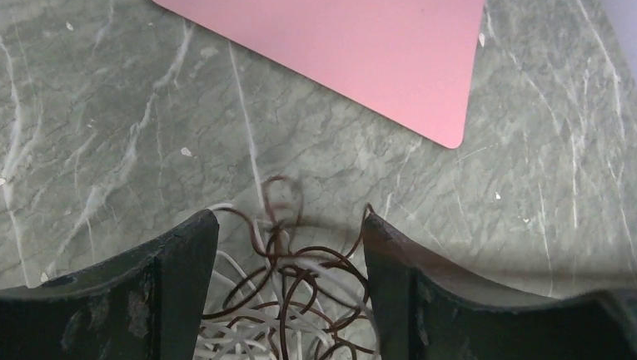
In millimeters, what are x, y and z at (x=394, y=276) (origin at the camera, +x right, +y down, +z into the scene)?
(21, 27, 100)

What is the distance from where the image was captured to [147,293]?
0.268ft

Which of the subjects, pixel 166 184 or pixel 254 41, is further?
pixel 254 41

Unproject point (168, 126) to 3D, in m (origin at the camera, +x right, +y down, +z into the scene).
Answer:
(-0.073, -0.026, 0.172)

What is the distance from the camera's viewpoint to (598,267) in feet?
1.058

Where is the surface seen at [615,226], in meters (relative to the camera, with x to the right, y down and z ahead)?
(0.276, 0.043, 0.342)

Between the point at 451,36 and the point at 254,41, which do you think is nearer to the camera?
the point at 254,41

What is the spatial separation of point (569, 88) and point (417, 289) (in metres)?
0.342

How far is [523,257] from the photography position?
0.279 metres

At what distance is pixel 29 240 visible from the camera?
14.2 cm

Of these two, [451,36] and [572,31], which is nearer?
[451,36]

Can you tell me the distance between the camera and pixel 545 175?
0.303 meters

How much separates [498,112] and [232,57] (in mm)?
208

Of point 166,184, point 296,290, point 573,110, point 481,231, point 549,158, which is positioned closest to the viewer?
point 166,184

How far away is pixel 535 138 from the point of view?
30.2cm

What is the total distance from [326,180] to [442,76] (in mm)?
121

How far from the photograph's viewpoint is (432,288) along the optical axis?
76mm

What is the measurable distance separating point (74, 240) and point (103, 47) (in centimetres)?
8.9

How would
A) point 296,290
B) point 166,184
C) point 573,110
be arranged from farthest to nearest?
point 573,110, point 296,290, point 166,184

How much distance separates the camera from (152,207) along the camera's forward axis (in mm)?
165

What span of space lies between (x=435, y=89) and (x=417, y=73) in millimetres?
17

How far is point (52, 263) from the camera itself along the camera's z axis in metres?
0.145

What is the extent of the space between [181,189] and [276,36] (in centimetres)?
10.0
